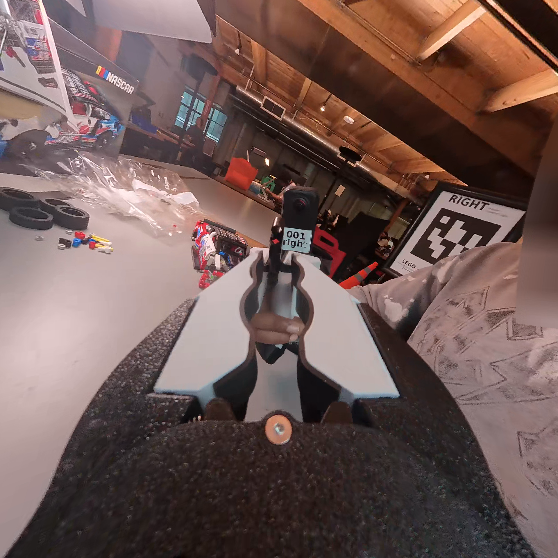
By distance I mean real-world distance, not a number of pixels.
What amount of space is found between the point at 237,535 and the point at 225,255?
44.4 centimetres

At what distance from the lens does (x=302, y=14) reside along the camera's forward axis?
10.138ft

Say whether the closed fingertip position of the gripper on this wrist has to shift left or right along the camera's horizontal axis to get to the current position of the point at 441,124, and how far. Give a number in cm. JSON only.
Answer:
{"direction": "right", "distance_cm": 247.1}

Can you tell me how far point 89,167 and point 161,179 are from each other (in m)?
0.18

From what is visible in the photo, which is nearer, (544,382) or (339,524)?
(339,524)

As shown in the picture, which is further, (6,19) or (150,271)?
(150,271)

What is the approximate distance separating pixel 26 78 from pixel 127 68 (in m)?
0.43

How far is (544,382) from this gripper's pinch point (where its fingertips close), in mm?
234

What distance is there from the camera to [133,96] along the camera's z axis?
0.56 meters

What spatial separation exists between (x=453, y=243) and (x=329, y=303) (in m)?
0.72

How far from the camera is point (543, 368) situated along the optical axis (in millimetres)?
192

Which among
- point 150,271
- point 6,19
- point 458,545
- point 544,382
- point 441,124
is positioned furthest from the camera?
point 441,124

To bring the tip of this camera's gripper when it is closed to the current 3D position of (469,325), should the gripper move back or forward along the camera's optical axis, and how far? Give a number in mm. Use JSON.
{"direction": "forward", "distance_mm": 110}

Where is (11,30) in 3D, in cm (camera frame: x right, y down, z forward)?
(-24.6, -22.8, 21.5)

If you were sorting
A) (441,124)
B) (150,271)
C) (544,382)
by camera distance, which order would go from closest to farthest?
(544,382)
(150,271)
(441,124)

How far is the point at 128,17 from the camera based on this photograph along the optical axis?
0.46 metres

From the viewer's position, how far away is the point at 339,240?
1.57 meters

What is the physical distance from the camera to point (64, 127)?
34.6cm

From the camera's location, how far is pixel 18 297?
0.755ft

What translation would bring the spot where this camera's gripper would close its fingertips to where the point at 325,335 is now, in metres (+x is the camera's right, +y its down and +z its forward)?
(0.016, 0.034, -0.072)

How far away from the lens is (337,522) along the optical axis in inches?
1.57

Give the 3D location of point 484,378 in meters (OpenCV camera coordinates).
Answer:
(0.193, 0.093, 0.219)

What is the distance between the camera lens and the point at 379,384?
0.07m

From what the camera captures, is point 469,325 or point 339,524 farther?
point 469,325

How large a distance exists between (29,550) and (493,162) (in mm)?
5377

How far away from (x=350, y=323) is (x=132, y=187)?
62.6 cm

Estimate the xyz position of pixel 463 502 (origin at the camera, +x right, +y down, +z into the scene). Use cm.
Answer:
(3.3, 4.0, 4.2)
